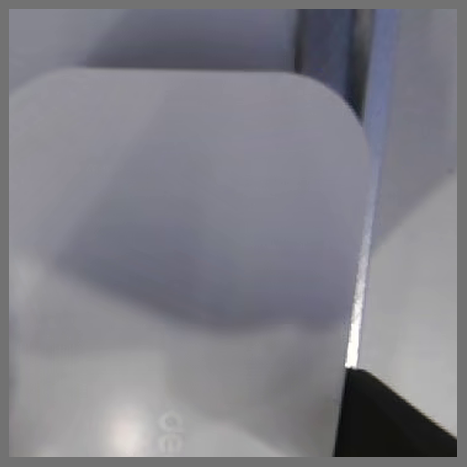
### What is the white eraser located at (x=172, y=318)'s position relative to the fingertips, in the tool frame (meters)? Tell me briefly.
That's 0.002 m right, 0.026 m up and 0.011 m back.

